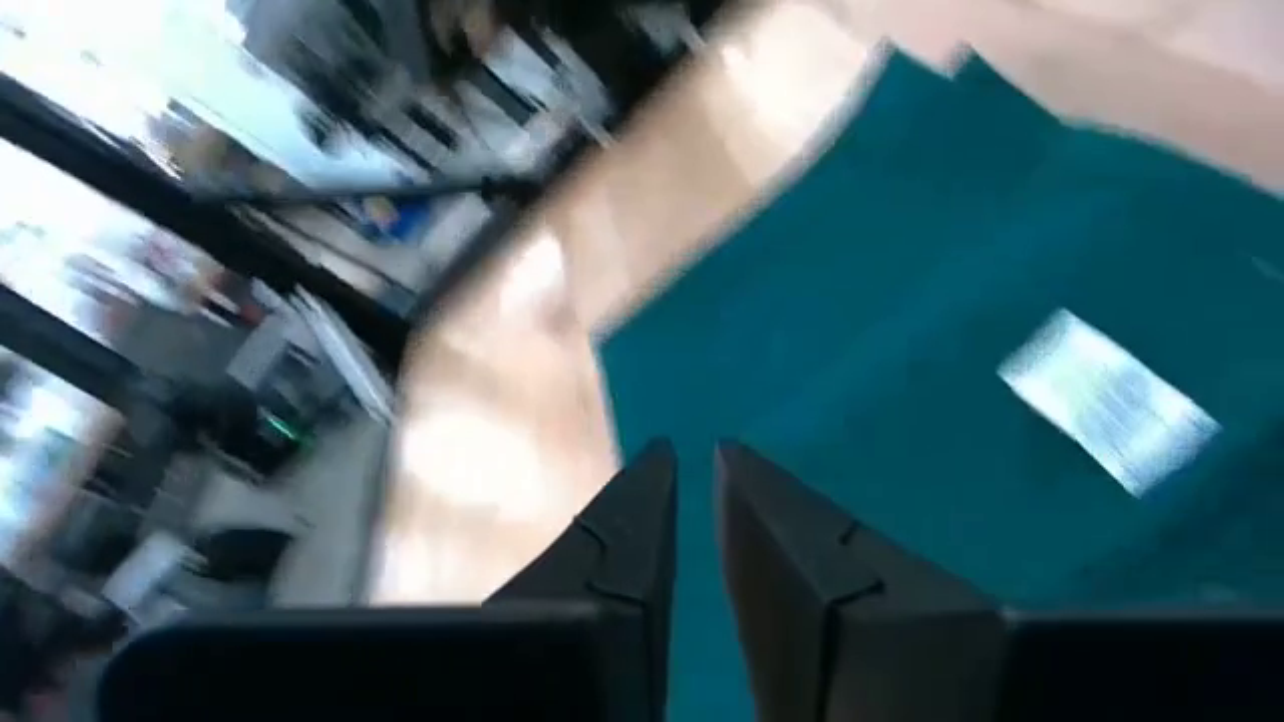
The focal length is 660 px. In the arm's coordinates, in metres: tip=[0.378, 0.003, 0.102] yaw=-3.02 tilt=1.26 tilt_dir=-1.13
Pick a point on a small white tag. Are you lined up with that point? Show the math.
Small white tag: pixel (1134, 422)
Where the gripper would land, going straight down: (987, 652)
Offset right in the image: about 0.057 m
Offset up in the image: about 0.044 m
Image right, in the arm's axes = (cos(yaw), sin(yaw)) = (cos(-3.02), sin(-3.02)) = (-0.993, -0.121)
Image up, in the arm's axes = (-sin(yaw), cos(yaw)) = (0.121, -0.993)
Move = offset right * image right + offset up * image up = 0.057 * (-0.993, -0.121) + 0.044 * (0.121, -0.993) = (-0.051, -0.051) m
Goal = tip + move = (0.378, 0.003) + (-0.051, -0.051) = (0.327, -0.048) m
Length of the move = sqrt((-0.051)^2 + (-0.051)^2) = 0.072 m
Lined up (within 0.02 m)? 0.072 >= 0.02, so no
